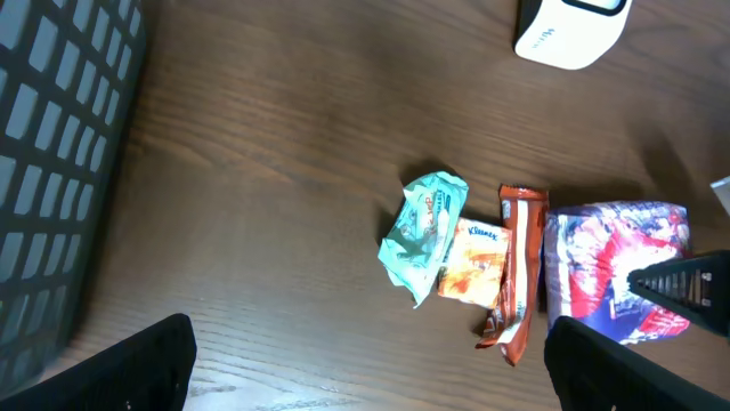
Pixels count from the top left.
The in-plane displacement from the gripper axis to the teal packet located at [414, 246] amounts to 4 centimetres to the right and 10 centimetres down.
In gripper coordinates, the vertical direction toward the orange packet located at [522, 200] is down.
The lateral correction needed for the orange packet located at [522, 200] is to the right.
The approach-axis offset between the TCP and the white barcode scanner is 31 centimetres.
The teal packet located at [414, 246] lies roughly 22 centimetres from the fingertips.
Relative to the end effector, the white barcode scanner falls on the right.
